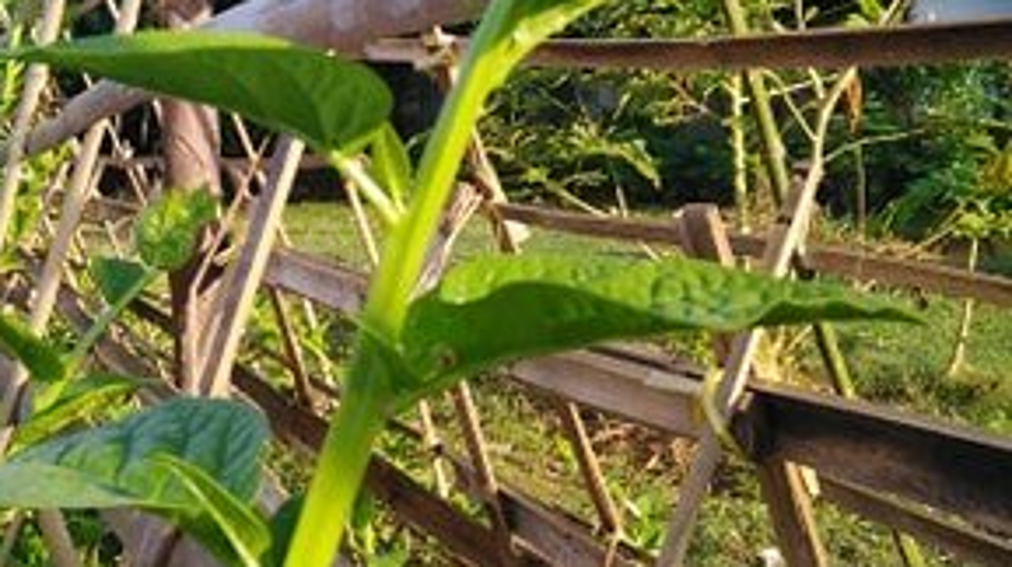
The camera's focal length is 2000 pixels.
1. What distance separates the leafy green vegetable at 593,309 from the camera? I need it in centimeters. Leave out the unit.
35.7
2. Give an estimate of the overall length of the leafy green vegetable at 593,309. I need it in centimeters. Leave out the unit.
9.0
